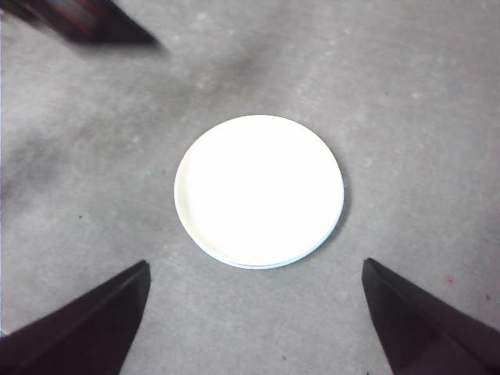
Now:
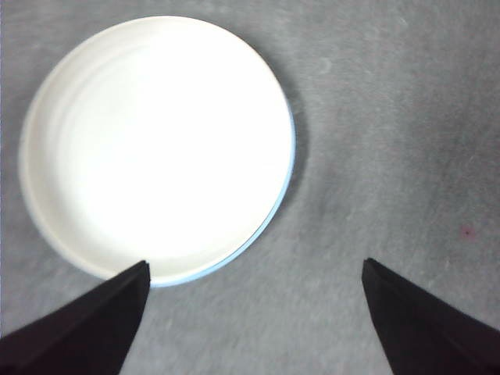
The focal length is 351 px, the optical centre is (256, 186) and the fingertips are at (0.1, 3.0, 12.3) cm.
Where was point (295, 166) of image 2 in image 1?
[340, 218]
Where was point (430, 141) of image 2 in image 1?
[431, 220]
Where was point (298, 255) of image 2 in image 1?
[334, 273]
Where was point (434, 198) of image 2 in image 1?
[430, 255]
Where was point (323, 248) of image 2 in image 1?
[352, 272]
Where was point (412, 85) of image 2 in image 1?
[423, 184]
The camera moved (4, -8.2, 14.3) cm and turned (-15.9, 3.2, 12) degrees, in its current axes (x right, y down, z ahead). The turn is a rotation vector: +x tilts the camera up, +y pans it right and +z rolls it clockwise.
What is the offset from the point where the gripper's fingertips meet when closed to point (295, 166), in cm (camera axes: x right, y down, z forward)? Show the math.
Match in image 1: (340, 218)
Lens distortion: small
Corrected for the turn = (340, 218) rotated by (15.9, -3.2, -12) degrees = (316, 104)
Parallax in y = 104 − 166 = -62 px
Pixels from centre = 104 − 186 = -82 px
Depth = (focal length × move down − pixels from centre × move ahead) / parallax = (351 × (-8.2) − (-82) × 14.3) / (-62) = (-2878.2 − (-1172.6)) / (-62) = -1705.6 / (-62) = 27.5 cm
Right of the camera = (x − centre x) × depth / focal length = (295 − 256) × 27.5 / 351 = 3.1 cm
Down from the camera = (y − centre y) × depth / focal length = (166 − 186) × 27.5 / 351 = -1.6 cm
Offset = (right, down, depth) − fingertips = (3.1, -1.6, 27.5) − (0.1, 3.0, 12.3) = (3.0, -4.6, 15.2) cm
Between the fingers? no
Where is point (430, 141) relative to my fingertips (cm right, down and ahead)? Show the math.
Match in image 1: (431, 220)
Lens distortion: small
Corrected for the turn = (431, 220) rotated by (15.9, -3.2, -12) degrees = (404, 87)
Parallax in y = 87 − 141 = -54 px
Pixels from centre = 87 − 186 = -99 px
Depth = (focal length × move down − pixels from centre × move ahead) / parallax = (351 × (-8.2) − (-99) × 14.3) / (-54) = (-2878.2 − (-1415.7)) / (-54) = -1462.5 / (-54) = 27.1 cm
Right of the camera = (x − centre x) × depth / focal length = (430 − 256) × 27.1 / 351 = 13.4 cm
Down from the camera = (y − centre y) × depth / focal length = (141 − 186) × 27.1 / 351 = -3.5 cm
Offset = (right, down, depth) − fingertips = (13.4, -3.5, 27.1) − (0.1, 3.0, 12.3) = (13.3, -6.5, 14.8) cm
Between the fingers? no
